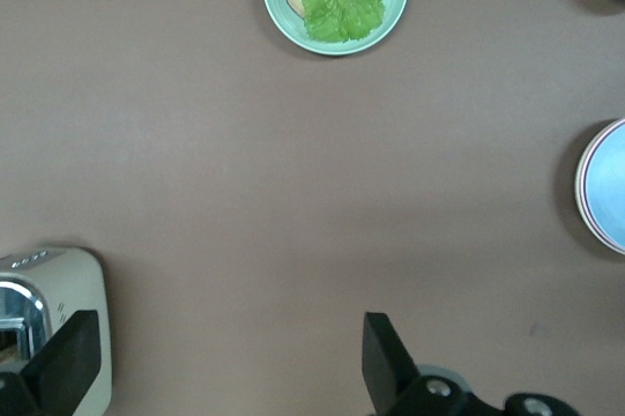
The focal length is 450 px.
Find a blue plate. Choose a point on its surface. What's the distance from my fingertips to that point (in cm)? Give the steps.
Where the fingertips would meet: at (230, 339), depth ≈ 16.4 cm
Blue plate: at (600, 173), depth ≈ 60.6 cm
Ahead = object depth - fingertip depth = 60.6 - 16.4 = 44.2 cm
Right of the fingertips ≈ 47.6 cm
Down from the fingertips ≈ -5.7 cm
Total distance = √(ahead² + right² + down²) = √(44.2² + 47.6² + (-5.7)²) = 65.2 cm
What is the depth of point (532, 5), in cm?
62.4
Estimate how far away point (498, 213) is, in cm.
63.1
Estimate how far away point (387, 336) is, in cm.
13.0
